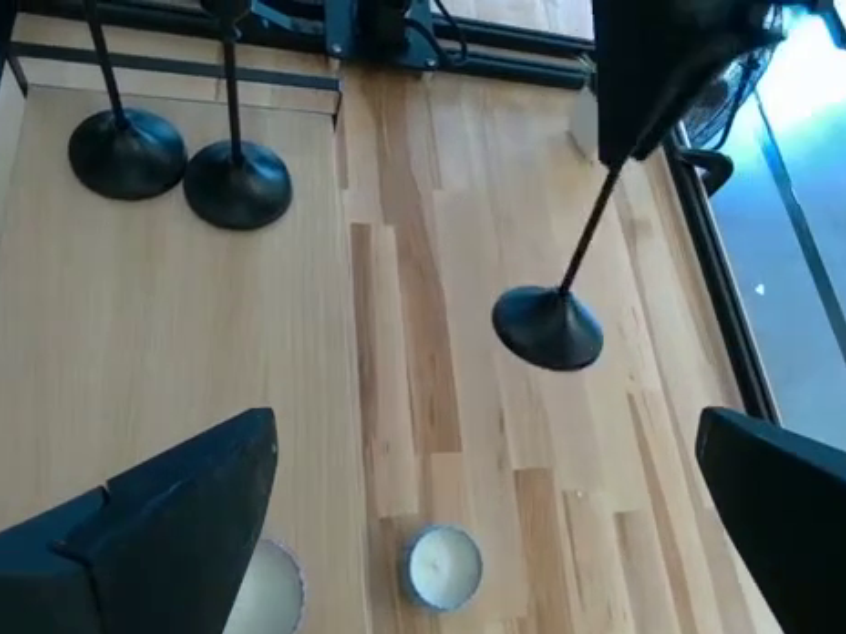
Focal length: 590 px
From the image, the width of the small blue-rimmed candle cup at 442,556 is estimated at 62mm.
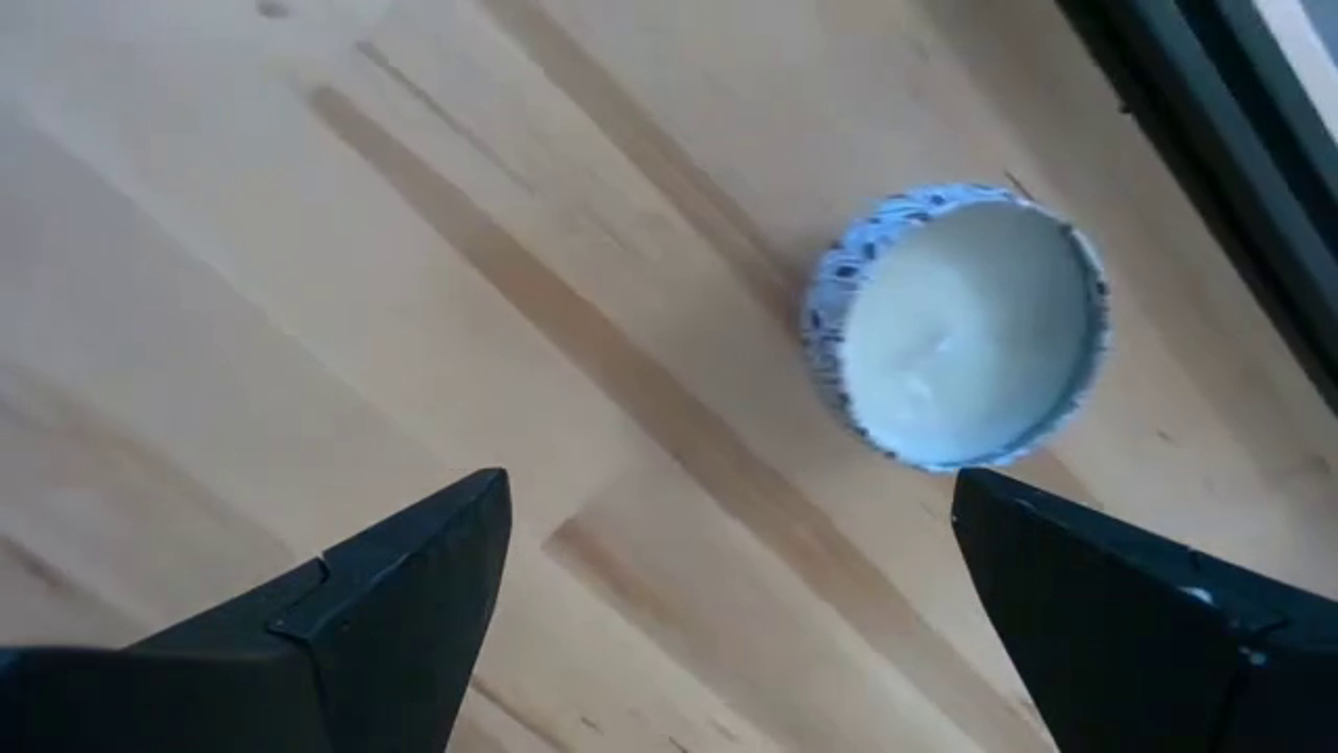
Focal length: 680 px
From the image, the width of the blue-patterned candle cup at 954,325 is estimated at 59mm.
